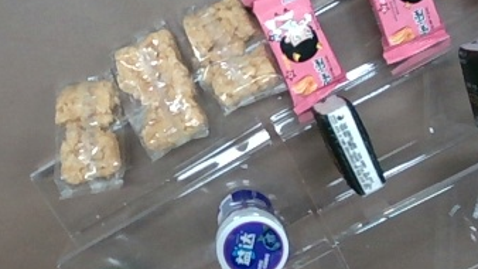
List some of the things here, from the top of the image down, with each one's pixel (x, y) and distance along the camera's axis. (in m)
- clear packaged cracker: [166, 112]; 0.514 m
- clear packaged cracker: [88, 113]; 0.530 m
- black snack package: [345, 136]; 0.422 m

